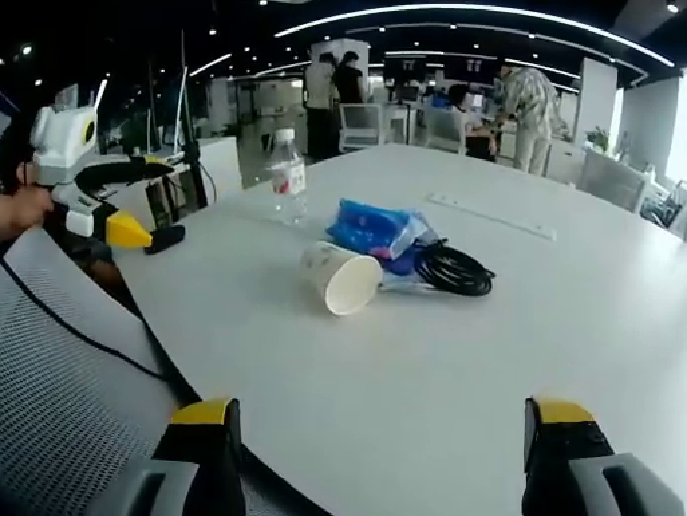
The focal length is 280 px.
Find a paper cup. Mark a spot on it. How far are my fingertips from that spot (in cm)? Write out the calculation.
Where the fingertips would meet: at (404, 397), depth ~ 12.8 cm
Paper cup: at (344, 278), depth ~ 30.2 cm
Forward = object depth - fingertip depth = 30.2 - 12.8 = 17.4 cm
Right of the fingertips ~ -4.9 cm
Down from the fingertips ~ -5.9 cm
Distance = sqrt(forward**2 + right**2 + down**2) = sqrt(17.4**2 + (-4.9)**2 + (-5.9)**2) = 19.0 cm
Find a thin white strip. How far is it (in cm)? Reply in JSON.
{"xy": [577, 77], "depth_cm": 327.9}
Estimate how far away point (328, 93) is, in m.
2.987
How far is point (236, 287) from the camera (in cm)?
35.7
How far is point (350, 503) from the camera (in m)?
0.161
